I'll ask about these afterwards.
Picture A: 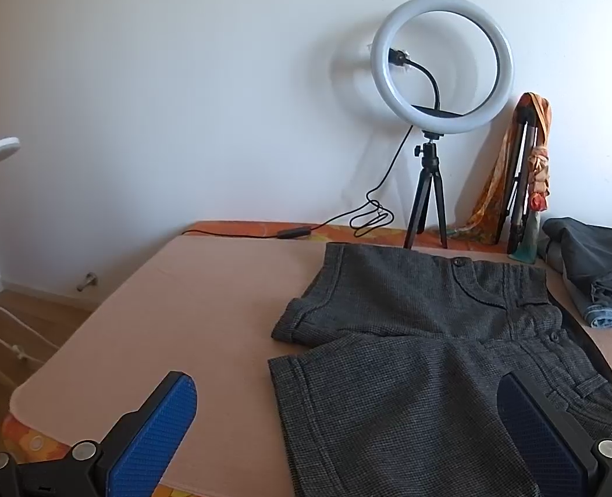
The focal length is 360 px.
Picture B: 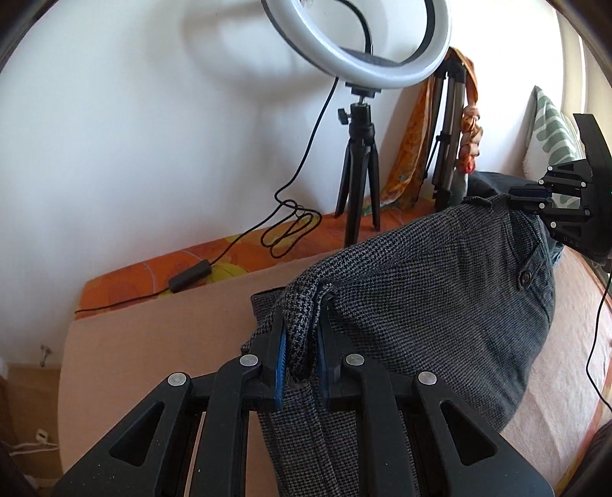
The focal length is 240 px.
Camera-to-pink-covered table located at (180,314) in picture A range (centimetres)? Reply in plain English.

Depth: 46.6 cm.

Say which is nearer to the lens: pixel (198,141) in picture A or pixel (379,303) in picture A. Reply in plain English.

Pixel (379,303) in picture A is in front.

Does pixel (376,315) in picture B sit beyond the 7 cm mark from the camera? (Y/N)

Y.

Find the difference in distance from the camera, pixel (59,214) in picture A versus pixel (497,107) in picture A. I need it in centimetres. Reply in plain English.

Something like 43.4 cm.

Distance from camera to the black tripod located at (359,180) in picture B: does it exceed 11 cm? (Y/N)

Y.

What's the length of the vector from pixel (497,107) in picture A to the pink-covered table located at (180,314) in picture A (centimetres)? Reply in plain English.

That's roughly 59.3 cm.

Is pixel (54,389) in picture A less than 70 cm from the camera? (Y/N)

Y.

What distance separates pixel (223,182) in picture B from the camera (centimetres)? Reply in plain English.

Approximately 31.0 cm.

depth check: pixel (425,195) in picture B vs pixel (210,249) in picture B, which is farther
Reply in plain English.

Pixel (425,195) in picture B, by depth.

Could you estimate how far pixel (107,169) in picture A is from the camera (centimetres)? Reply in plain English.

Around 83.2 cm.

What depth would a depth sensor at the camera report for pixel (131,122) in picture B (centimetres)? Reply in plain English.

It's roughly 20.7 cm from the lens.

